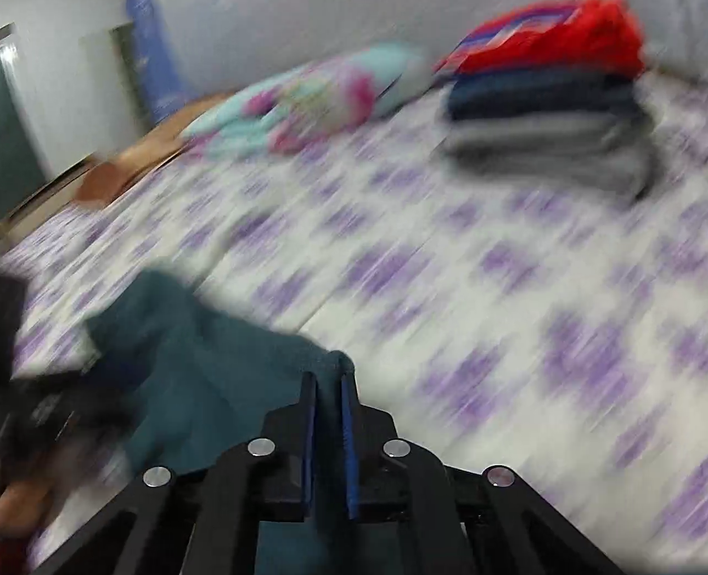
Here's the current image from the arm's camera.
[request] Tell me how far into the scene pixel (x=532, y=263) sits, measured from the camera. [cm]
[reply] About 23.0 cm
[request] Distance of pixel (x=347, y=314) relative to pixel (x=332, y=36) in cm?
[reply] About 84.1 cm
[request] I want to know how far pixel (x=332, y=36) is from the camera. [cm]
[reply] About 71.8 cm
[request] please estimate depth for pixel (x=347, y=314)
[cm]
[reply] About 23.7 cm
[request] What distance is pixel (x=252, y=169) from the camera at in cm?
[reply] About 50.2 cm
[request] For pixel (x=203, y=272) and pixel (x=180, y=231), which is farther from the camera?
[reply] Pixel (x=180, y=231)
